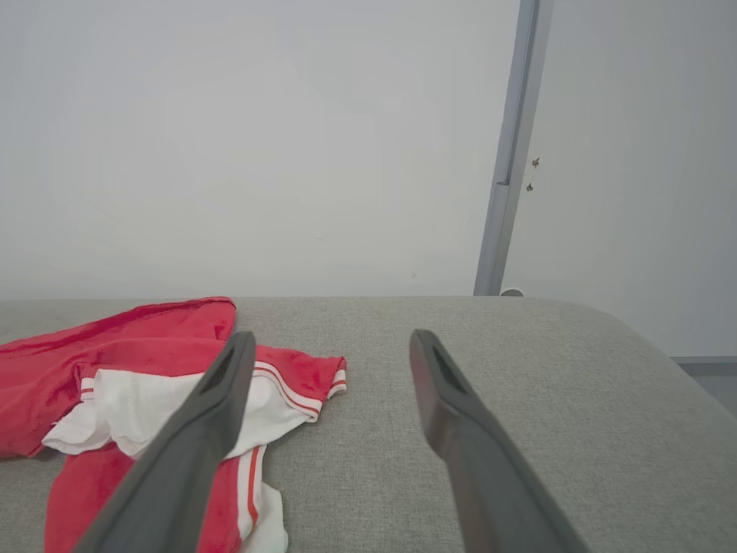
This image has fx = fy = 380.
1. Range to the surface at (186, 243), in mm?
about 532 mm
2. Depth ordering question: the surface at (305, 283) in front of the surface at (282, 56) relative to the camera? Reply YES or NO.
NO
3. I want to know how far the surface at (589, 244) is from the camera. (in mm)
about 671 mm
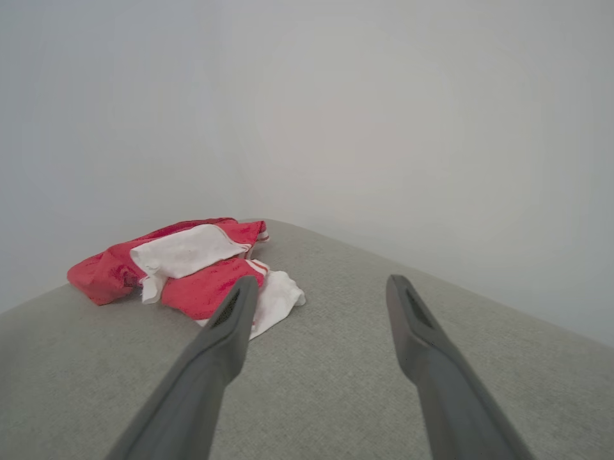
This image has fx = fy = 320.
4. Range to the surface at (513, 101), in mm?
about 323 mm
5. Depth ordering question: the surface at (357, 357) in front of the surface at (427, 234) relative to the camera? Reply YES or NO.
YES
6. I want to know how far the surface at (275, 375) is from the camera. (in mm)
about 267 mm
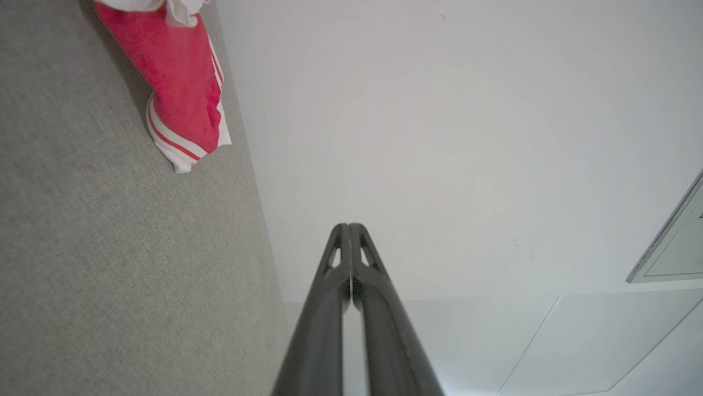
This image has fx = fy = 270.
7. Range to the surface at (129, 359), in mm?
about 177 mm
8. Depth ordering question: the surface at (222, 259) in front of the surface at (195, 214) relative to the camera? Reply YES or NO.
NO
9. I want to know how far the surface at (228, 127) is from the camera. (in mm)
about 335 mm
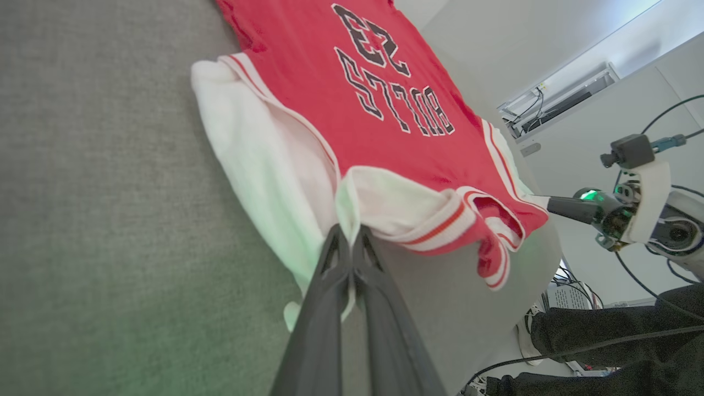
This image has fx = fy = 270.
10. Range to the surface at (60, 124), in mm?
about 112 mm
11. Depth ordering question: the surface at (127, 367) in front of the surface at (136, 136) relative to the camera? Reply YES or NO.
YES
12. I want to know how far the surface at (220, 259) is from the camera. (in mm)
about 128 mm
